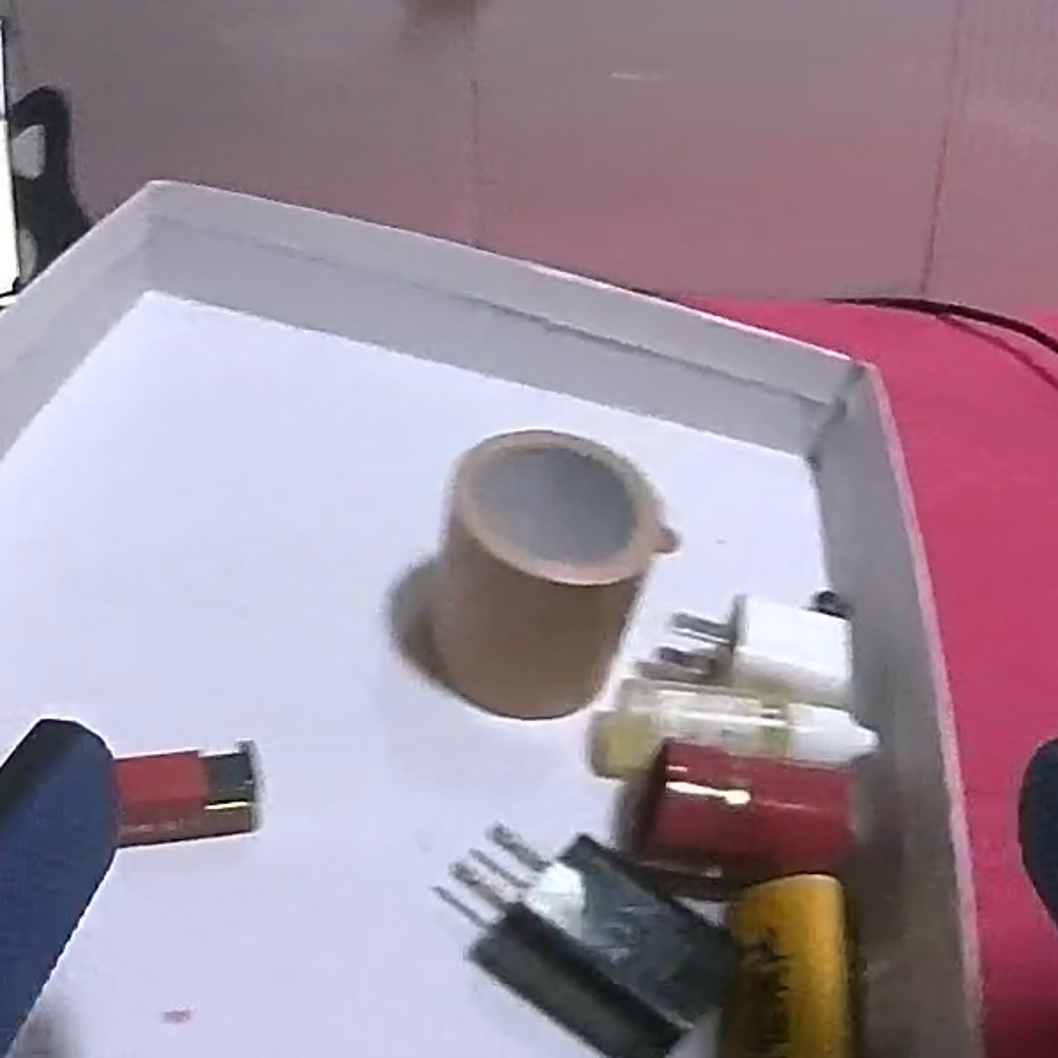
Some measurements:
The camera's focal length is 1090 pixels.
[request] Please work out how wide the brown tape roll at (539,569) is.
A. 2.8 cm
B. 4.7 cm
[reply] B. 4.7 cm
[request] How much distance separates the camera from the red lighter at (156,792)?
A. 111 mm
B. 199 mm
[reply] B. 199 mm
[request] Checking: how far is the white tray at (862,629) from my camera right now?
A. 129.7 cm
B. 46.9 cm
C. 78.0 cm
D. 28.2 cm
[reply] D. 28.2 cm
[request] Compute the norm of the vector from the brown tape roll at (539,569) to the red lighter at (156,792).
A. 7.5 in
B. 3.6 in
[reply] B. 3.6 in
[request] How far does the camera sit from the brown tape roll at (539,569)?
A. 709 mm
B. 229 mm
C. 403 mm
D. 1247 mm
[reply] B. 229 mm
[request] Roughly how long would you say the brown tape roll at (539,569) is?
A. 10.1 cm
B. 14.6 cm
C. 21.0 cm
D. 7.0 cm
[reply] D. 7.0 cm
